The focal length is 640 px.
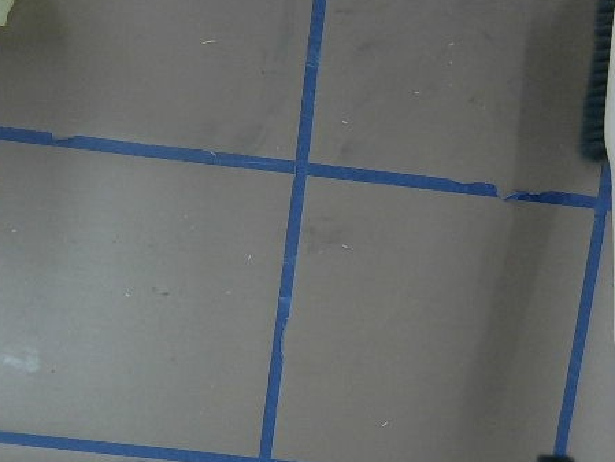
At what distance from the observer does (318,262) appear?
19.33 inches

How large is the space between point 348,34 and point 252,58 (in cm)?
7.3

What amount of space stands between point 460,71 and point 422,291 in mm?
168

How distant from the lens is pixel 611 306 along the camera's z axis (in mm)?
505

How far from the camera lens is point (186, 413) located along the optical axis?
19.58 inches

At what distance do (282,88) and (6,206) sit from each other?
0.228m

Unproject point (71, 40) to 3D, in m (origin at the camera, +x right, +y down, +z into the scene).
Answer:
(-0.174, -0.141, 0.468)

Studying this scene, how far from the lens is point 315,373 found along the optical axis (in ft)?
1.637

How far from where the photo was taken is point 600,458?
0.516 m

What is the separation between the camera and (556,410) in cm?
51.1

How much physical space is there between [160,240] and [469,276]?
0.786 ft

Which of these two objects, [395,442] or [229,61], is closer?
[229,61]

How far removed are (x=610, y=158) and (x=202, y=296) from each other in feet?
1.023

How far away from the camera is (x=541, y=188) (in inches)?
19.43

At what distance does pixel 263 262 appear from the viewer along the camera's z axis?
19.25 inches

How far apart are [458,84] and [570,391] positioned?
25.8 cm

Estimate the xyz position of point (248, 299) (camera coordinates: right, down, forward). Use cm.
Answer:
(-4.6, 5.3, 49.1)

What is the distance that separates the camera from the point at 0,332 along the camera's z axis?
0.485 meters

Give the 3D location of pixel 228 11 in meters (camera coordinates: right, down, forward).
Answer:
(-0.059, -0.161, 0.470)
